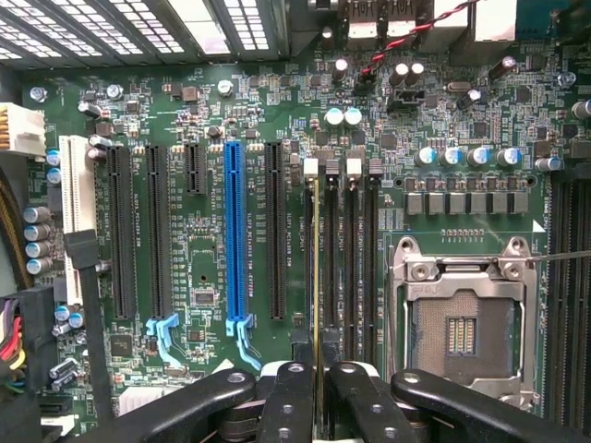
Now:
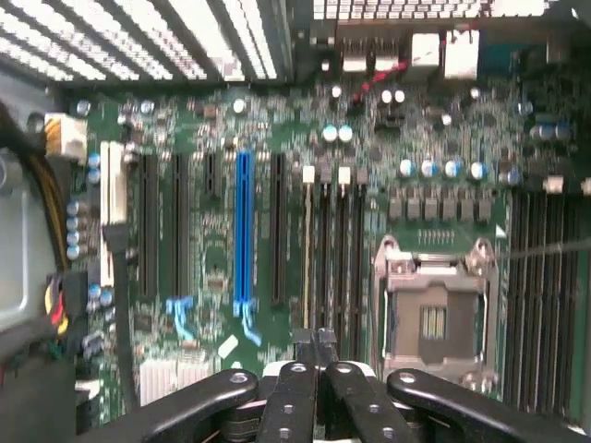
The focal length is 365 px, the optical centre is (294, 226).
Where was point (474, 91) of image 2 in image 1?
[506, 60]
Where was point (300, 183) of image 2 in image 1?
[301, 176]
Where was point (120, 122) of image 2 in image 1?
[83, 110]
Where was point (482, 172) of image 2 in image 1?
[516, 157]
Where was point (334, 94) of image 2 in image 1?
[338, 68]
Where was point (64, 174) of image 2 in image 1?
[18, 175]
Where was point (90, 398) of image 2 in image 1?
[62, 434]
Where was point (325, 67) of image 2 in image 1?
[327, 36]
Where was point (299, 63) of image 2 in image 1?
[295, 30]
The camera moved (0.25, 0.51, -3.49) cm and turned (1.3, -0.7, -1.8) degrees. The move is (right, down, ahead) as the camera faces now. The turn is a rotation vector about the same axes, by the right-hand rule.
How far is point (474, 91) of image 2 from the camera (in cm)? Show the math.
In image 1: (506, 60)
Lens distortion: small
Without the rotation = (506, 60) rotated by (-1.3, 0.7, 1.8) degrees = (515, 75)
Disparity in x = 515 - 474 = 41 px
Pixels from centre = 515 - 294 = 221 px
Depth = (focal length * move right - pixels from centre * move ahead) / disparity = (365 * 0.25 - 221 * (-3.49)) / 41 = (91.25 - (-771.29)) / 41 = 862.54 / 41 = 21.0 cm
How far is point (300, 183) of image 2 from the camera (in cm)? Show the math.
In image 1: (301, 176)
Lens distortion: small
Without the rotation = (301, 176) rotated by (-1.3, 0.7, 1.8) degrees = (307, 185)
Disparity in x = 307 - 300 = 7 px, too small to triangulate
Depth ~ 22.4 cm
